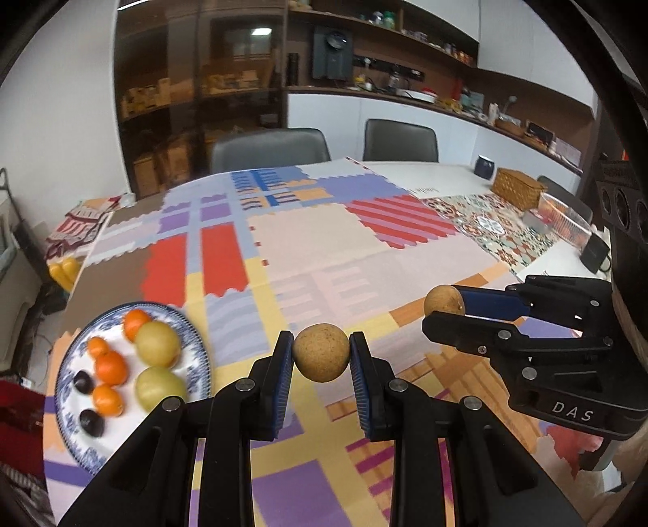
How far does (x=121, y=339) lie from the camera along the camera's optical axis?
21.6 cm

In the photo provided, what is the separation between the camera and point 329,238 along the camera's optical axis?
1.283 feet

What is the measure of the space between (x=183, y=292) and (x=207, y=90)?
1.14m

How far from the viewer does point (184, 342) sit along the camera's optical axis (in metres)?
0.22

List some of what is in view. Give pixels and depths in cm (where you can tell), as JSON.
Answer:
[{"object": "clear container", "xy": [565, 219]}, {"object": "wicker basket", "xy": [517, 187], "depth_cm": 60.0}, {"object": "small round brown fruit", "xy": [322, 352], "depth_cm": 10.6}, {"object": "patchwork cloth", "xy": [324, 250], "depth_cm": 36.5}, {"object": "blue-and-white plate", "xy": [71, 364]}, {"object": "dark mug", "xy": [485, 167], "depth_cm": 79.0}]

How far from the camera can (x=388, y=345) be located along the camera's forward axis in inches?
9.80

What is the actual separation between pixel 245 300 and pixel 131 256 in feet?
0.84

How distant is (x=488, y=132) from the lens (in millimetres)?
1394

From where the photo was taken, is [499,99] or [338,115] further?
[499,99]

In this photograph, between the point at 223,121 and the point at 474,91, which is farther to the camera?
the point at 474,91

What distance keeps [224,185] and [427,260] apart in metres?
0.49

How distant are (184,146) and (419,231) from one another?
1224mm

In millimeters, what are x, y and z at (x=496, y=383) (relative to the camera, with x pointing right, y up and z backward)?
(194, -119, -207)

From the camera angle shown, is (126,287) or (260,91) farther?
(260,91)

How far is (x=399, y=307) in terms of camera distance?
11.39 inches

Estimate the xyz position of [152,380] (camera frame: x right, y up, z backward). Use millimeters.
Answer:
(-135, -83, -153)

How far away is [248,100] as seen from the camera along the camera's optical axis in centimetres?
102.6

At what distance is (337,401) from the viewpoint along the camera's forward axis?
0.661 ft
